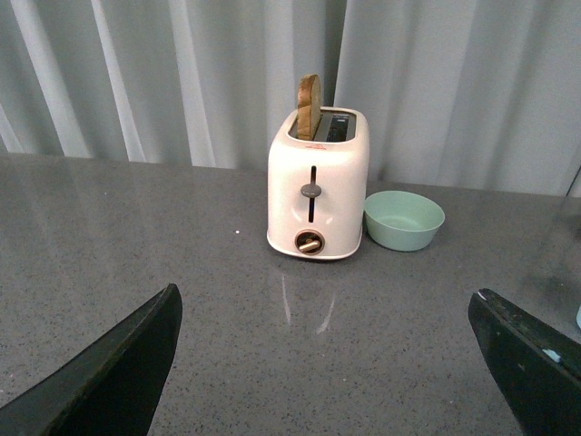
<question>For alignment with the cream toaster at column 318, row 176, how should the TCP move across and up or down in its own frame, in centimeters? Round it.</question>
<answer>2 cm right and 10 cm down</answer>
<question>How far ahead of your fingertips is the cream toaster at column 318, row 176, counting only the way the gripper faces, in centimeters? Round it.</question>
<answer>about 32 cm</answer>
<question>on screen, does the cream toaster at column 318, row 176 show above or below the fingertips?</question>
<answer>above</answer>
